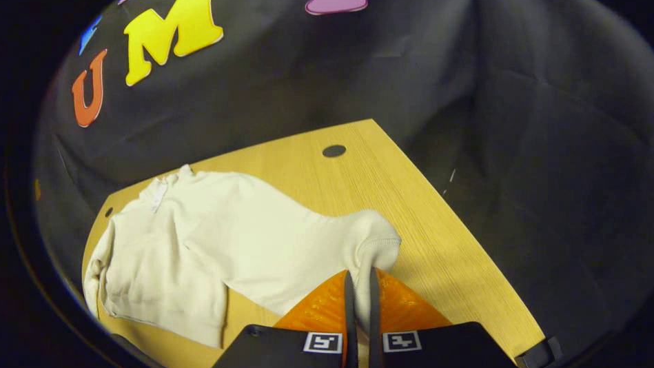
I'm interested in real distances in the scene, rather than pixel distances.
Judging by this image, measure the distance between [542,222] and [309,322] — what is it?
62.6 centimetres

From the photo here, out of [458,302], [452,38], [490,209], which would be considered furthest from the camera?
[490,209]

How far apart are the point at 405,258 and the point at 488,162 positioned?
20.08 inches

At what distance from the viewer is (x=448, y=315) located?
179 mm

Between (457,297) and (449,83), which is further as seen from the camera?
(449,83)

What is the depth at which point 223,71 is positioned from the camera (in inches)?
18.18

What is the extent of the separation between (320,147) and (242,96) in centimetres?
26.9

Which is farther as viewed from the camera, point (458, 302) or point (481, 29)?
point (481, 29)

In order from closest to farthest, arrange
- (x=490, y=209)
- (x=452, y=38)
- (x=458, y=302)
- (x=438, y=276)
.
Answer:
(x=458, y=302)
(x=438, y=276)
(x=452, y=38)
(x=490, y=209)

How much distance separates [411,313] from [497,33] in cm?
67.2

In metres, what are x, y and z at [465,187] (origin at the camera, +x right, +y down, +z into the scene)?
(0.498, 0.016, 0.686)

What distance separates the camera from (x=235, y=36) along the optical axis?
15.81 inches

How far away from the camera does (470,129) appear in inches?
22.72

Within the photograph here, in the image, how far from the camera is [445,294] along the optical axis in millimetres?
201

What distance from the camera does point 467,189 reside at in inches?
26.56

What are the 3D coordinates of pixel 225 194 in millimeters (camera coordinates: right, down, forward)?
(-209, 25, 419)

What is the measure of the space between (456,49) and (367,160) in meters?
0.464

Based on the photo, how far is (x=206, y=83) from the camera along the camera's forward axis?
47.4cm

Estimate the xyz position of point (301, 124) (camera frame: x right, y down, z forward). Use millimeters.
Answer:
(-77, -193, 613)

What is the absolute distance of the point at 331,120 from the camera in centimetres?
61.8

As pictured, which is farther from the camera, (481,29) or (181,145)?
(181,145)

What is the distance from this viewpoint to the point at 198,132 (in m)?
0.567

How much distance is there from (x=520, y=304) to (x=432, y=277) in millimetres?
132
